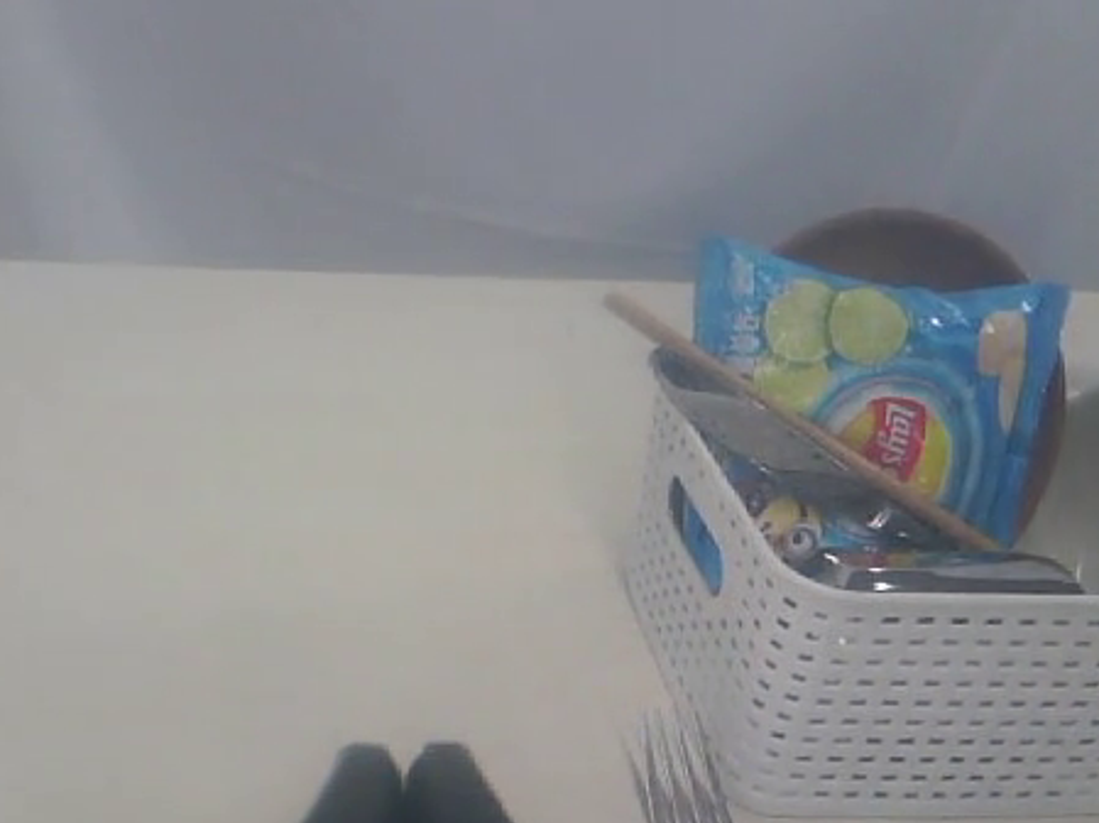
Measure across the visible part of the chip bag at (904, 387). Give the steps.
Physical size ≈ 11.3 cm
Edges: (698, 344), (1041, 416)
Size in the image = sqrt((1041 - 698)^2 + (416 - 344)^2) = 350 px
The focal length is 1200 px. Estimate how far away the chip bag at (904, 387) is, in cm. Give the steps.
Distance = focal length * physical size / size in the image = 1200 * 11.3 / 350 = 38.7 cm
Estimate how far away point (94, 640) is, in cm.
40.9
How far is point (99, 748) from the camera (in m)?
0.37
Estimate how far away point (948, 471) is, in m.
0.40
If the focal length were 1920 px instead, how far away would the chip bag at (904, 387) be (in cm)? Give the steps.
Distance = focal length * physical size / size in the image = 1920 * 11.3 / 350 = 62.0 cm
